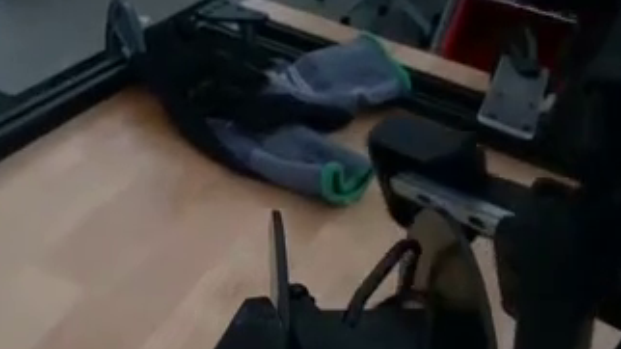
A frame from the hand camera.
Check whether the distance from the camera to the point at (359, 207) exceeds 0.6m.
no
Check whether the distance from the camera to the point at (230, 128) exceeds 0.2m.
yes
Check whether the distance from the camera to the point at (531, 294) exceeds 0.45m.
no
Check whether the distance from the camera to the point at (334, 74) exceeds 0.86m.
no
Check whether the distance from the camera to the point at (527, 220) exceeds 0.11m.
yes
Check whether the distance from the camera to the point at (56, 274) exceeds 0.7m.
no
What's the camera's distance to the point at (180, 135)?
0.488m
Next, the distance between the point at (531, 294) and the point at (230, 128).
0.323m
